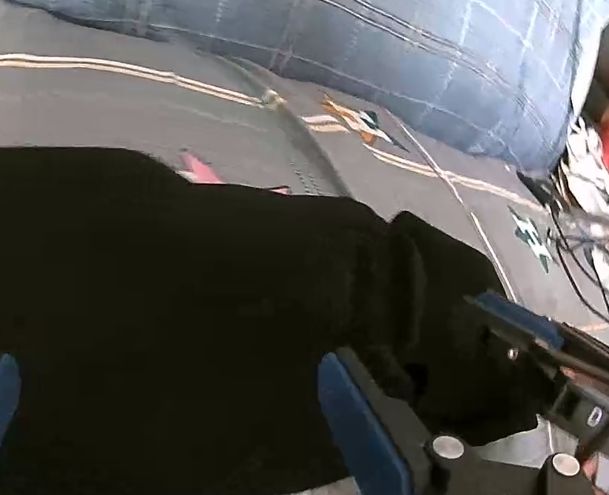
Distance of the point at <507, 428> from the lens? about 23.8 centimeters
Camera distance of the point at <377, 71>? about 50.9 centimeters
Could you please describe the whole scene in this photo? A black piece of fabric, which looks like a garment, lies on a grey patterned cloth surface that looks like a bed, with a blue plaid pillow or cushion behind it. Black gripper parts with blue pads reach in from the lower edges. Some cables and white and red items are cluttered at the right edge.
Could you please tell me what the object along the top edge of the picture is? It looks like a blue plaid pillow or cushion.
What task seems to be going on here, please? Handling, perhaps folding, a black garment.
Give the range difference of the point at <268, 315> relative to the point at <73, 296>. about 4.1 centimeters
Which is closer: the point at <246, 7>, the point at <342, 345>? the point at <342, 345>
